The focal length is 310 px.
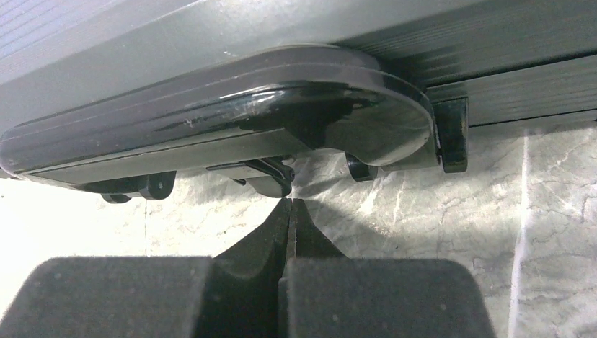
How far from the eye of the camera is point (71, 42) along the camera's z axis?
84 mm

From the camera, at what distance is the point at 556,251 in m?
0.108

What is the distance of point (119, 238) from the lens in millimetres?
209

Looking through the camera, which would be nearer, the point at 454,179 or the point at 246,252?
the point at 246,252

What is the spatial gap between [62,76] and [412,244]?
0.133 meters

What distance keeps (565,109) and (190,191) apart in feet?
0.582

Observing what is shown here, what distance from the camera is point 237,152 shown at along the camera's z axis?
0.238 ft

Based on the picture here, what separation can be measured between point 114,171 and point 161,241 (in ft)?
0.366

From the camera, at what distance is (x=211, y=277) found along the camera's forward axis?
3.6 centimetres

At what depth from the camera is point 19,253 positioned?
0.258 meters

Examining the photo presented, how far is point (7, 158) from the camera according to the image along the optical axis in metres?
0.091

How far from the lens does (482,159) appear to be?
0.406ft

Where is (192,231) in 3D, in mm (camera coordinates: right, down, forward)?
(-61, 36, 182)

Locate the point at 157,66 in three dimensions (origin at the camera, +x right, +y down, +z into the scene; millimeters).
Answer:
(-33, -24, 74)

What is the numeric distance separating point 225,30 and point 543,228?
12.4 cm

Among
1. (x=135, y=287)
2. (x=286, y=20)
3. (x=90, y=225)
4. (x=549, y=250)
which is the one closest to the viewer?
(x=135, y=287)

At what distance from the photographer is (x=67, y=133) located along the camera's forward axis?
0.081 metres

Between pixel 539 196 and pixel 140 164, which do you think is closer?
pixel 140 164

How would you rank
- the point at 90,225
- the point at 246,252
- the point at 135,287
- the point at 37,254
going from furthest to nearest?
the point at 37,254 → the point at 90,225 → the point at 246,252 → the point at 135,287

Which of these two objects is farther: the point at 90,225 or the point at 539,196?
the point at 90,225

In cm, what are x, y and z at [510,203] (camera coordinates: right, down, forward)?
(8.1, 1.3, 11.7)

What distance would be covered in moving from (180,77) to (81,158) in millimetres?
39
